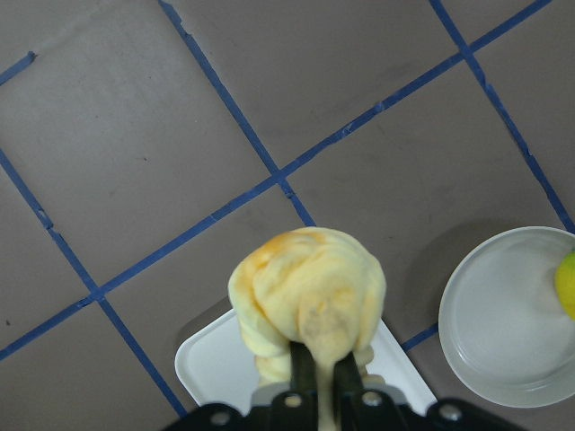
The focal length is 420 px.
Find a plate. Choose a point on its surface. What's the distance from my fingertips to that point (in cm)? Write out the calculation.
Where the fingertips would meet: at (320, 365), depth ≈ 16.0 cm
Plate: at (506, 328), depth ≈ 46.4 cm
Ahead = object depth − fingertip depth = 46.4 − 16.0 = 30.4 cm
Right of the fingertips ≈ 23.0 cm
Down from the fingertips ≈ 6.8 cm
Straight-line distance = √(ahead² + right² + down²) = √(30.4² + 23.0² + 6.8²) = 38.7 cm
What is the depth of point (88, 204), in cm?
45.4
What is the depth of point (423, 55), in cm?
44.2
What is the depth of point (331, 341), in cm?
14.5
